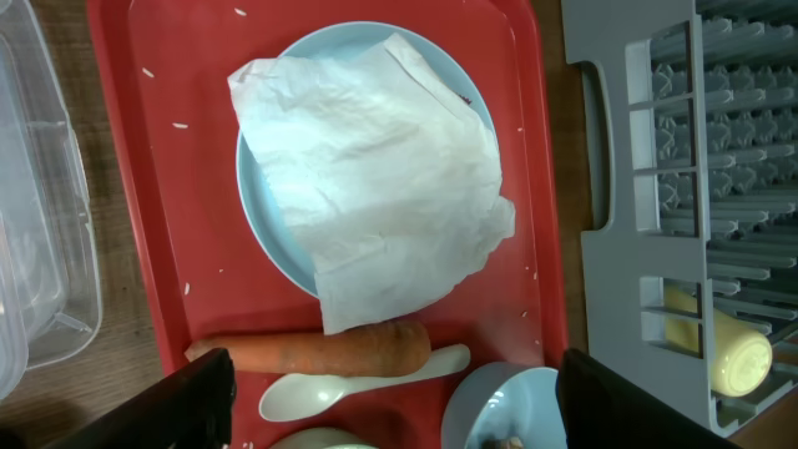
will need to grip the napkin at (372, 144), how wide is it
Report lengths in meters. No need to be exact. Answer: 0.13 m
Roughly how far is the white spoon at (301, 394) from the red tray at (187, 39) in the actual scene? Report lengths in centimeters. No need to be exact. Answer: 22 cm
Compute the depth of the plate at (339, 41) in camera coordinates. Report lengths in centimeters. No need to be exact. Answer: 24 cm
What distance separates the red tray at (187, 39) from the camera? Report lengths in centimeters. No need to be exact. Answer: 22 cm
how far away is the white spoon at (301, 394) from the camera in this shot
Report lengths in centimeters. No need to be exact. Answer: 25 cm
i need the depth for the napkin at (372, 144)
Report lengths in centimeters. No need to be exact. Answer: 24 cm
